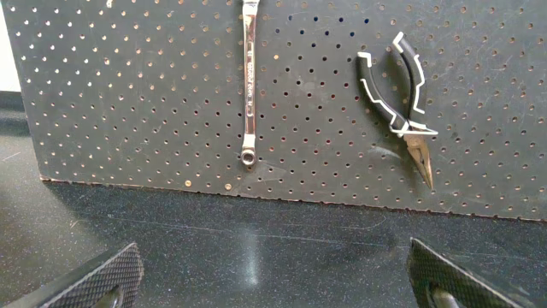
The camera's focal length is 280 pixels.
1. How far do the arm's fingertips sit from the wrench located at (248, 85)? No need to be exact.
Roughly 236 mm.
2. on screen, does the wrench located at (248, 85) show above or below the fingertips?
Above.
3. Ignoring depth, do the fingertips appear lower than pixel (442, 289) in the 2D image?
No.
